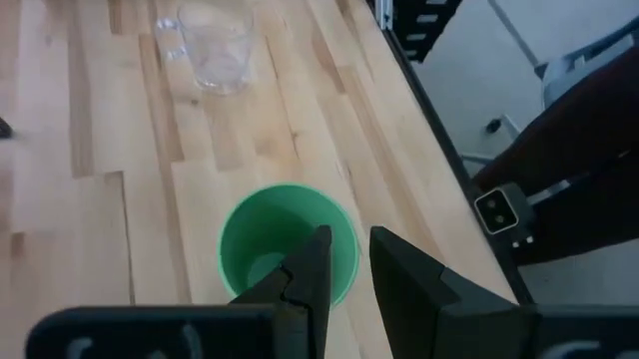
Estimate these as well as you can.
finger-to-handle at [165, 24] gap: 44.1 centimetres
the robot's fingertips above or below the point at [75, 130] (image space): below
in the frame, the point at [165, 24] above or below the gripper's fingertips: above
